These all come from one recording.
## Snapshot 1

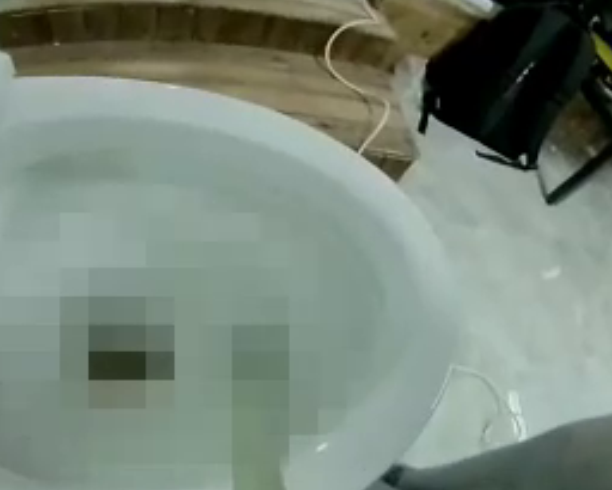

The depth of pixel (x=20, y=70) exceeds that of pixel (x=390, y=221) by 32.8 cm.
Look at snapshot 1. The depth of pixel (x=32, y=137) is 25.6 cm.
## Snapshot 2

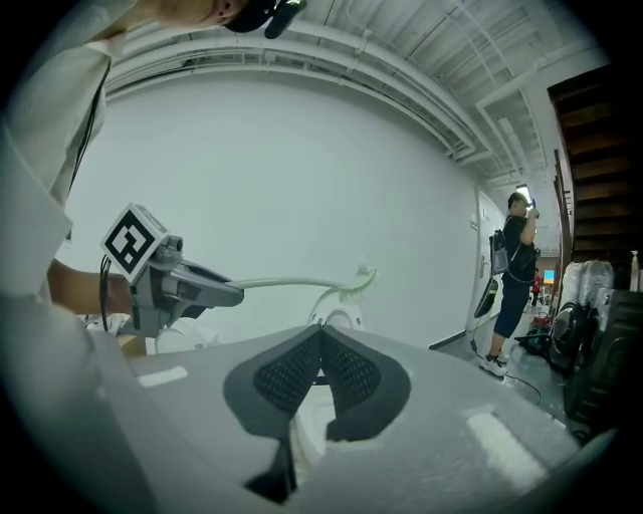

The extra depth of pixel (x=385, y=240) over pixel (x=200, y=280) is 83.5 cm.
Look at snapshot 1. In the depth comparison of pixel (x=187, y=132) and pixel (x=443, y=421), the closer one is pixel (x=187, y=132).
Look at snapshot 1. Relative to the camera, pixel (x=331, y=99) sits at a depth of 87.3 cm.
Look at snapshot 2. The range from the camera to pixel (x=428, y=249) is 111.1 cm.
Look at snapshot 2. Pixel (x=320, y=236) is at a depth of 86.7 cm.
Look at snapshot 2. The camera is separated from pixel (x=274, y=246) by 79.9 cm.
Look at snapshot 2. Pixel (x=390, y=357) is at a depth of 6.1 cm.
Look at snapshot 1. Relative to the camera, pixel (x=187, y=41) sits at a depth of 82.6 cm.
